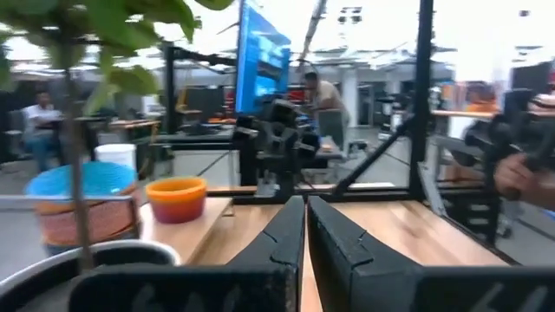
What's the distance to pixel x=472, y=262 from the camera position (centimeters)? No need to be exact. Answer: Pixel x=472, y=262 sits about 47 centimeters away.
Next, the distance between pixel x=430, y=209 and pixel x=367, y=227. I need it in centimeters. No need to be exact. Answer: My estimate is 22 centimeters.
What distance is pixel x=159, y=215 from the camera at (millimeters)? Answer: Roughly 545 millimeters.
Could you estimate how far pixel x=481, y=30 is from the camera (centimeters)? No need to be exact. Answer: The camera is 338 centimeters from pixel x=481, y=30.
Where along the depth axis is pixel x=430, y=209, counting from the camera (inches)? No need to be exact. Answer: About 28 inches.
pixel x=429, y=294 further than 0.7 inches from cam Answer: yes
